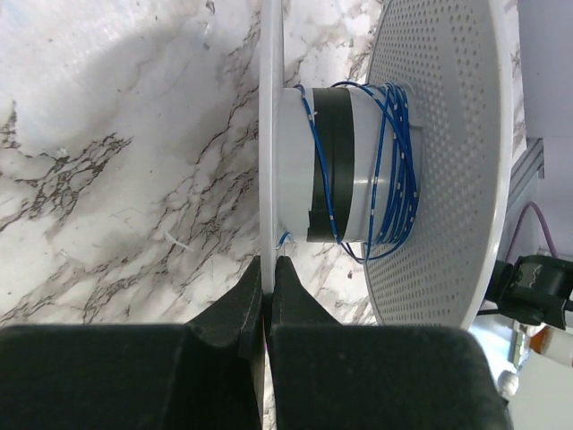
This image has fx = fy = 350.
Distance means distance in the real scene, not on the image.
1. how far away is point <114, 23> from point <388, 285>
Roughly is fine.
About 0.21 m.
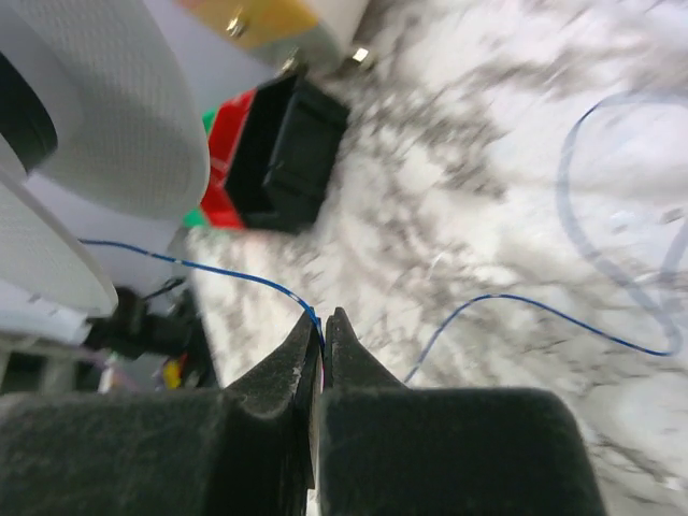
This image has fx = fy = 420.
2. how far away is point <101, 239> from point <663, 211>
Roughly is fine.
About 0.88 m.
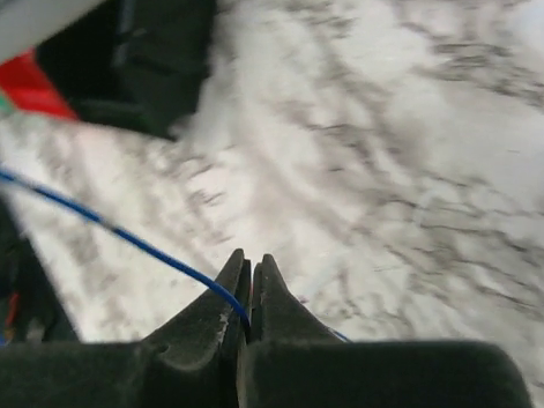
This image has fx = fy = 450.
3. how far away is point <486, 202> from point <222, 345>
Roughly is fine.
About 0.19 m.
